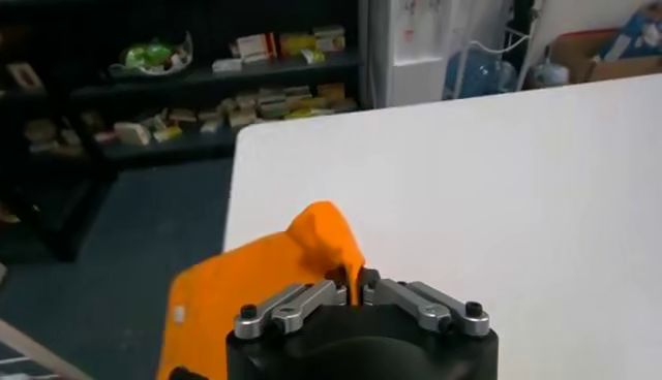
Of the point at (252, 101) and the point at (563, 215), nearest the camera position is the point at (563, 215).
The camera is separated from the point at (27, 83) by 5 feet.
A straight line from the point at (546, 350) to the point at (48, 96) would be 6 feet long.
